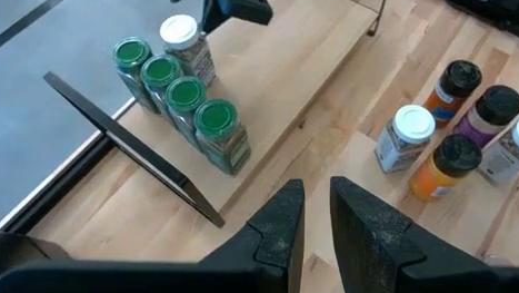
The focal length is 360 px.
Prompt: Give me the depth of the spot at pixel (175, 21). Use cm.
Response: 43.2

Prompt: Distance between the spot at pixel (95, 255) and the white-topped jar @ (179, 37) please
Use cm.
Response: 29.3

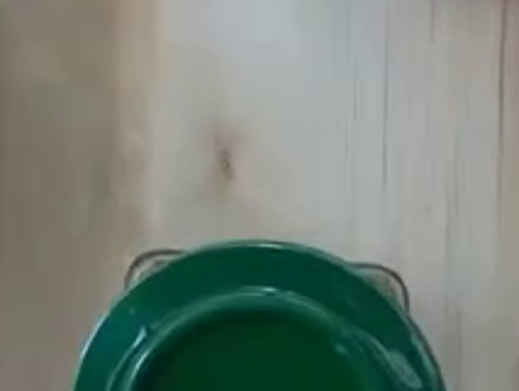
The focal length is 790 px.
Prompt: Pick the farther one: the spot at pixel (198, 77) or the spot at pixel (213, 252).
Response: spot at pixel (198, 77)

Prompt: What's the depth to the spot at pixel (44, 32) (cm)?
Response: 22.3

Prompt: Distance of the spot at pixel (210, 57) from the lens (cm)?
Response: 22.2

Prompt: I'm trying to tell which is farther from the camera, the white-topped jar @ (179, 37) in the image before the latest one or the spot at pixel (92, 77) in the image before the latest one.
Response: spot at pixel (92, 77) in the image before the latest one

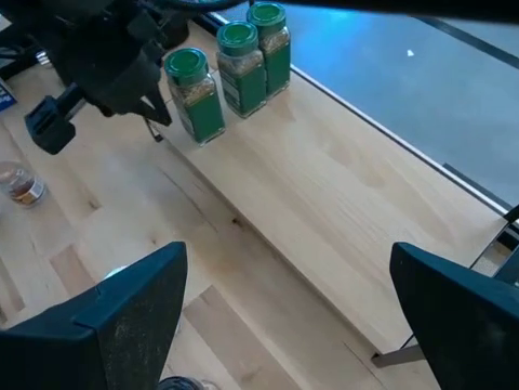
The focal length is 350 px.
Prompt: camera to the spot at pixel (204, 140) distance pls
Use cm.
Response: 43.3

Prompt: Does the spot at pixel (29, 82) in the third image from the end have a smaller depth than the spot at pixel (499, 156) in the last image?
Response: No

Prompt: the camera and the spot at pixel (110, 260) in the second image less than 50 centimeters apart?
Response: Yes

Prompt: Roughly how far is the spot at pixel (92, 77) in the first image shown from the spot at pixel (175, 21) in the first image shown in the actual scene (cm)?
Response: 130.2

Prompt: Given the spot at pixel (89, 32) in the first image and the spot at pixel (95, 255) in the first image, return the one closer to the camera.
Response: spot at pixel (95, 255) in the first image

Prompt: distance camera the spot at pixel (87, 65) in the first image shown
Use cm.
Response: 160.2

